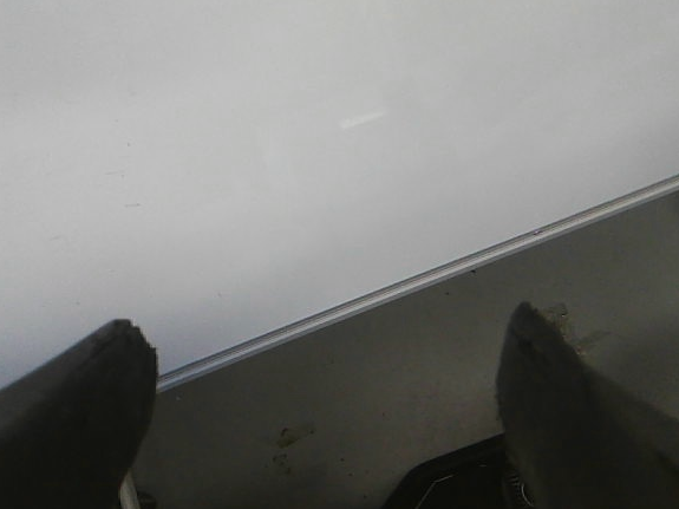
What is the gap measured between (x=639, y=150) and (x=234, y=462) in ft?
2.98

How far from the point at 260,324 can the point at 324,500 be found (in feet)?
2.46

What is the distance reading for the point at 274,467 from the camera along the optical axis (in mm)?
1091

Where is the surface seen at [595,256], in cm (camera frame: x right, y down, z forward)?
(50.6, 0.4, 116.5)

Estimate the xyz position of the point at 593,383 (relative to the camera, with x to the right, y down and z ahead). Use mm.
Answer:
(37, 19, 88)

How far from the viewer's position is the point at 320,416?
3.639ft

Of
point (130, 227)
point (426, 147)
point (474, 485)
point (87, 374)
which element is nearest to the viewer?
point (87, 374)

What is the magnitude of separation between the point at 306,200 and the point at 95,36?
0.506 feet

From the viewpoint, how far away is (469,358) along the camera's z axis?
112.7 cm

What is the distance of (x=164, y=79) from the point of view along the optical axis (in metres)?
0.28

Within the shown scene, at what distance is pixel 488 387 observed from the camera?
111.4cm

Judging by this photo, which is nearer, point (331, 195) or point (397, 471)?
point (331, 195)

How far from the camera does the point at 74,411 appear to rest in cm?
8.4

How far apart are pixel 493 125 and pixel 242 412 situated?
88.2cm

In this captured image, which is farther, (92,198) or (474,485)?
(474,485)

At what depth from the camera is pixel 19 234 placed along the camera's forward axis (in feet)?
1.04

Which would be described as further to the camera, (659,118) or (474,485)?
(474,485)

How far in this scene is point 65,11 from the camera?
9.80 inches

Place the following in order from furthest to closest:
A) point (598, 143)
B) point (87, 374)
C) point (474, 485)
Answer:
point (474, 485), point (598, 143), point (87, 374)

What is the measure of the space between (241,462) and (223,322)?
29.84 inches

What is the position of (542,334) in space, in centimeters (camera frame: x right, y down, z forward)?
(3.5, 1.4, 10.2)

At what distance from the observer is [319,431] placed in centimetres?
110.3

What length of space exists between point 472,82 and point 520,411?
10.91 inches
